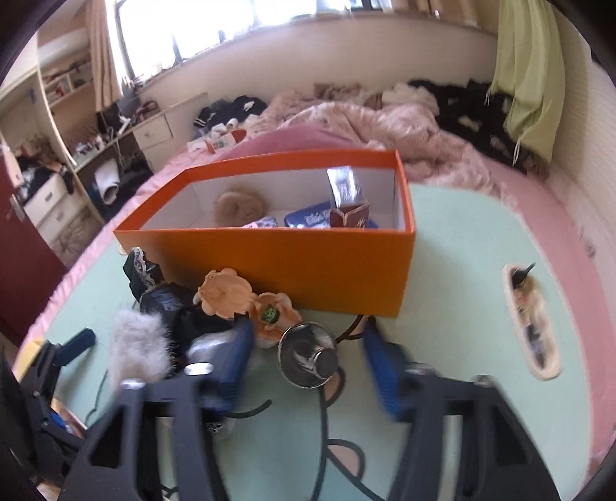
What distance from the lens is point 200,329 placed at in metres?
0.124

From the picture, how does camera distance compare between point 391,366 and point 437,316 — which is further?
point 437,316

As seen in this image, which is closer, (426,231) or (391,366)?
(391,366)

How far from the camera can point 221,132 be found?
994 millimetres

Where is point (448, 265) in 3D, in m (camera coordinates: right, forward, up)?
(0.112, 0.167, -0.003)

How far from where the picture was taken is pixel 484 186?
466mm

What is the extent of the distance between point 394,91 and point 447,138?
403 millimetres

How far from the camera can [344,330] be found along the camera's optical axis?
0.471 feet

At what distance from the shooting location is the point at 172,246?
0.470ft

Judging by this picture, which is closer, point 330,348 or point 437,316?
point 330,348

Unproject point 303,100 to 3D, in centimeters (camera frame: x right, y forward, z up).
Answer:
(-2.3, 95.0, 77.4)

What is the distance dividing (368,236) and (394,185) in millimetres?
124

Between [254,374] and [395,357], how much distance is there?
0.087m

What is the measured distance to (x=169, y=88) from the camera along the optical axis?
46.09 inches

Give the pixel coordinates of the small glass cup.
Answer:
[308,355]

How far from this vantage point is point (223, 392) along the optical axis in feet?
0.224

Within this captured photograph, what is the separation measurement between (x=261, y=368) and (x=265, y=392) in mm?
16

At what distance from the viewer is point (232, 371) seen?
0.075 meters

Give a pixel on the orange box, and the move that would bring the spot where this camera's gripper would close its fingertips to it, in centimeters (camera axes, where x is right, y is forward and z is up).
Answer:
(293, 262), offset (-0.9, -0.3, 3.6)
